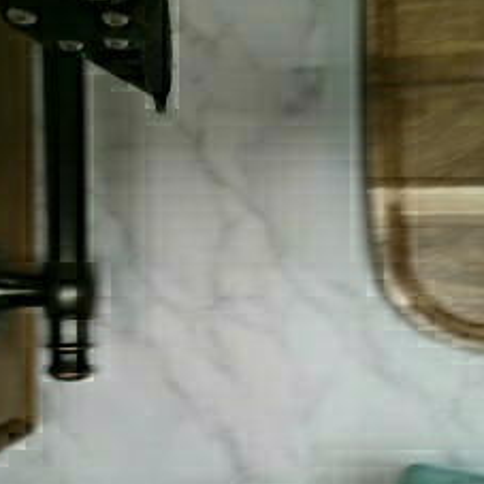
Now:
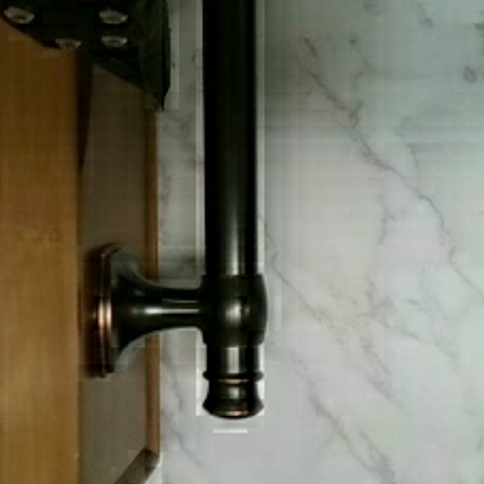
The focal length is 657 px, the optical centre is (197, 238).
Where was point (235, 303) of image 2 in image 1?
[67, 285]
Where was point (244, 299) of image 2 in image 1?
[74, 282]
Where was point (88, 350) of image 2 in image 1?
out of view
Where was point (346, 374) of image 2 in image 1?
[193, 360]
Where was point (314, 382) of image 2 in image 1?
[166, 368]
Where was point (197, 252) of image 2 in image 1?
hidden
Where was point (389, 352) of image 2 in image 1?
[228, 341]
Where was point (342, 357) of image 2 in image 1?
[189, 345]
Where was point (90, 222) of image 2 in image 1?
out of view
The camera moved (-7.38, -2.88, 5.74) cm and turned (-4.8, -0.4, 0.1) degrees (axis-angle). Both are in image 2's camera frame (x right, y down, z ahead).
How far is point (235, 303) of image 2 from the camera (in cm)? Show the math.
Same point in image 1: (67, 285)
Lens distortion: small
With the camera's turn undone = (67, 285) rotated by (4.8, 0.4, -0.1) degrees = (72, 230)
Disparity in x = 72 - 235 = -163 px
Pixels from centre = 72 - 197 = -125 px
Depth = (focal length * move right - pixels from centre * move ahead) / disparity = (657 * (-7.38) - (-125) * 5.74) / (-163) = (-4848.66 - (-717.5)) / (-163) = -4131.16 / (-163) = 25.3 cm
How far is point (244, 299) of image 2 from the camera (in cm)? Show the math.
Same point in image 1: (74, 282)
Lens distortion: small
With the camera's turn undone = (74, 282) rotated by (4.8, 0.4, -0.1) degrees = (79, 227)
Disparity in x = 79 - 244 = -165 px
Pixels from centre = 79 - 197 = -118 px
Depth = (focal length * move right - pixels from centre * move ahead) / disparity = (657 * (-7.38) - (-118) * 5.74) / (-165) = (-4848.66 - (-677.32)) / (-165) = -4171.34 / (-165) = 25.3 cm
